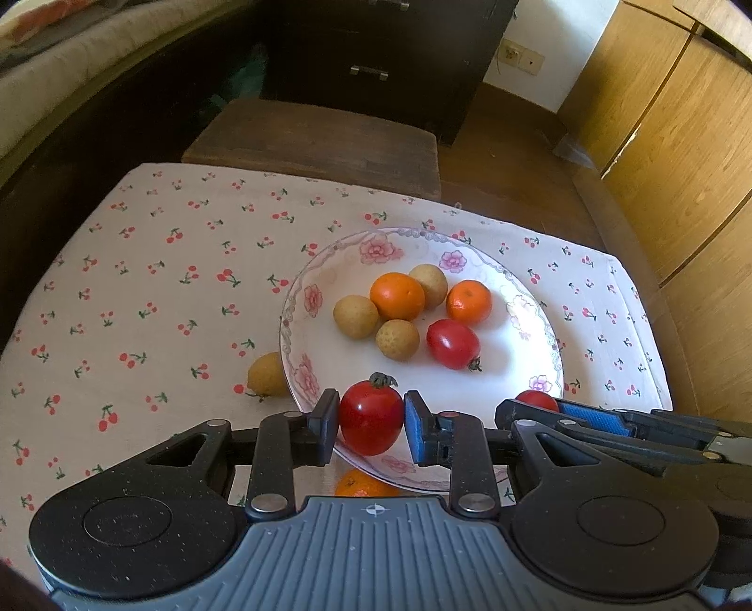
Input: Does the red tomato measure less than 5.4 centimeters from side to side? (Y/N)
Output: Y
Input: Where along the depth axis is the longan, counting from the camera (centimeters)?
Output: 18.2 centimeters
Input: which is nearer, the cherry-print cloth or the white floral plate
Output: The cherry-print cloth
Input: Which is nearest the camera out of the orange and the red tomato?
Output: The orange
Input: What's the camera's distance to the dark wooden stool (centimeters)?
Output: 34.8 centimeters
